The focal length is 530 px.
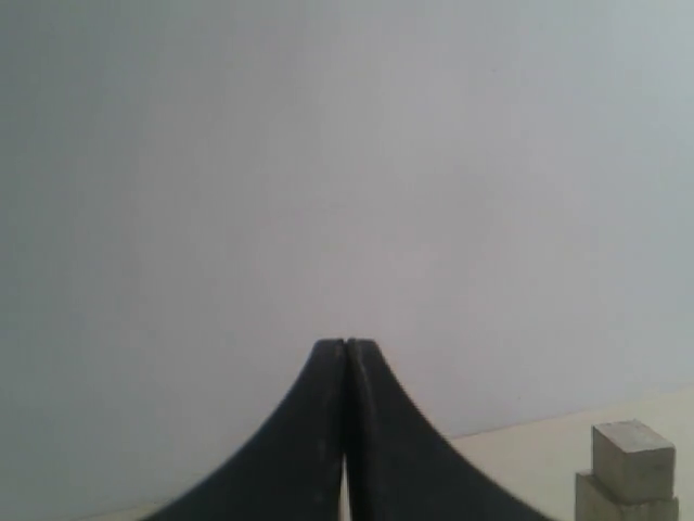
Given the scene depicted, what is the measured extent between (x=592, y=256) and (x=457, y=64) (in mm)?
359

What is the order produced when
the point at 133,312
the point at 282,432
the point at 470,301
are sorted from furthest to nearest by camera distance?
the point at 470,301, the point at 133,312, the point at 282,432

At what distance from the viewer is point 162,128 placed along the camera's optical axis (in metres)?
0.622

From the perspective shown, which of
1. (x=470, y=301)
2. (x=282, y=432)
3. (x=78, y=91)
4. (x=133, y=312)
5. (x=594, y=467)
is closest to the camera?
(x=282, y=432)

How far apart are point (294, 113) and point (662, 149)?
1.843 ft

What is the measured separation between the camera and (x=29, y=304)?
61.6cm

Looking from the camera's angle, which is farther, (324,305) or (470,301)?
(470,301)

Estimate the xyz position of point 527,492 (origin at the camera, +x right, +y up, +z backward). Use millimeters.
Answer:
(229, -320, -676)

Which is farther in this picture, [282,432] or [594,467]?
[594,467]

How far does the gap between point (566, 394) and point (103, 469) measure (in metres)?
0.673

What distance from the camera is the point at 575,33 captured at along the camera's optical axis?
2.436 ft

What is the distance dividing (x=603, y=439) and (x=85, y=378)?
1.840 ft

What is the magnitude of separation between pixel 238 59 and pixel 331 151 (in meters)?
0.155

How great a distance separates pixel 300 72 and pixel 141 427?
0.484 m

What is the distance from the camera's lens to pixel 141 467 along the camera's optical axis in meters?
0.685

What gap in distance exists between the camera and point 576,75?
754mm

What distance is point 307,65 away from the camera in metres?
0.654

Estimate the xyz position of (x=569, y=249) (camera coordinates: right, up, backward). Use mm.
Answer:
(335, -19, -800)

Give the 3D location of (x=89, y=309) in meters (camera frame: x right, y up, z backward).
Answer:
(-0.301, -0.086, -0.634)

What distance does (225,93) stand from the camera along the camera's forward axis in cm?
63.3

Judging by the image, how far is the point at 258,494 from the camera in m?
0.062

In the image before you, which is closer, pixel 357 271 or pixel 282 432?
pixel 282 432

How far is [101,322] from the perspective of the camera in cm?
64.0
